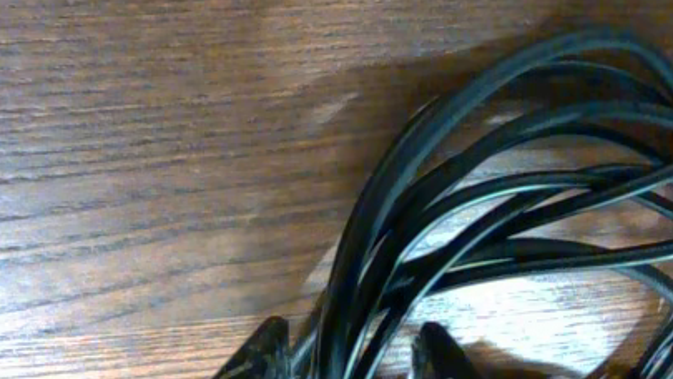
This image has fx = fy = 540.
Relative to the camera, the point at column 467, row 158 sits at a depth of 10.5 cm.
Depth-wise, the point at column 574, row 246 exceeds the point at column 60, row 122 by 2.2 cm.
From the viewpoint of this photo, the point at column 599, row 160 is 12.0 cm away.
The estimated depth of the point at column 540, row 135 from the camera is 10.7 cm.
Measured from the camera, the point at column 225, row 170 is 10.5 cm away.
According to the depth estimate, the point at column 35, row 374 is 11.7 cm from the camera.
